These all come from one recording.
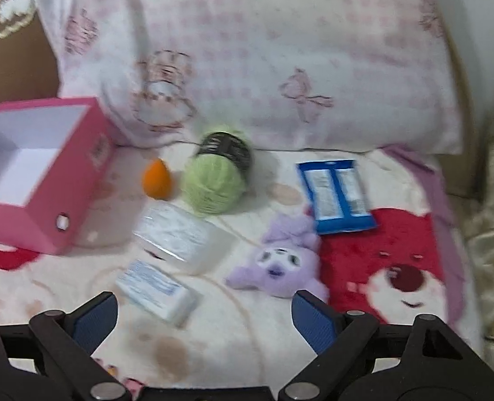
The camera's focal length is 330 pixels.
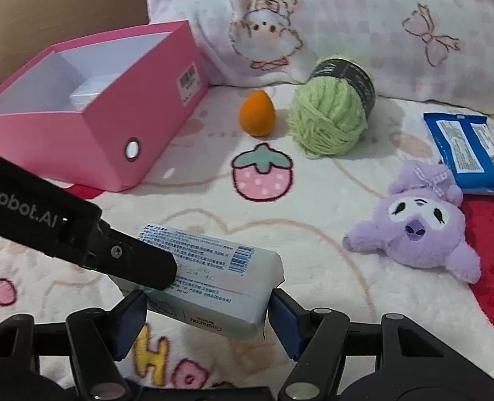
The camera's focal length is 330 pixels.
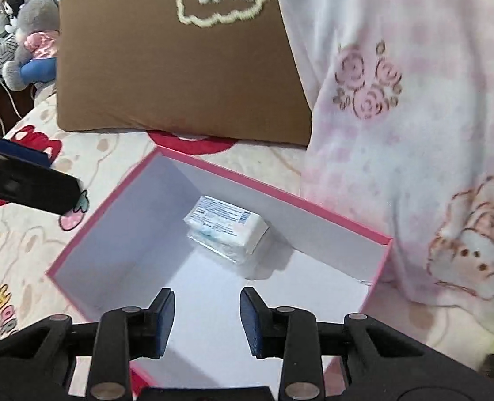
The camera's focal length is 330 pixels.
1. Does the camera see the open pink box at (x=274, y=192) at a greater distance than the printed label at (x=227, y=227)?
no
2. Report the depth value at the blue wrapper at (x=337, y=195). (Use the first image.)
14.9 in
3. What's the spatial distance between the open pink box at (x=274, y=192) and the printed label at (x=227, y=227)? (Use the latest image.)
2.7 in
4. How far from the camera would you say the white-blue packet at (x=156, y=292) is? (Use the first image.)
12.4 in
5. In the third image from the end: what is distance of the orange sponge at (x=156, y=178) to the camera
15.1 in
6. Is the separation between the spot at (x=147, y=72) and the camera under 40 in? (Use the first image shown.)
yes
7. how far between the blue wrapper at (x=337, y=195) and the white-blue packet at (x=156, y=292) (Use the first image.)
9.0 in
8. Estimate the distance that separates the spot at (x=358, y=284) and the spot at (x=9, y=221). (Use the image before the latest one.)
8.0 in
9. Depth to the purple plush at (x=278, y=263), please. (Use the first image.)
12.2 in
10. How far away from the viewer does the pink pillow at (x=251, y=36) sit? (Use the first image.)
15.0 in
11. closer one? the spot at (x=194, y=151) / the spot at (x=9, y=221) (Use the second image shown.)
the spot at (x=9, y=221)
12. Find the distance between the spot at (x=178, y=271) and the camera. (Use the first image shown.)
13.3 in
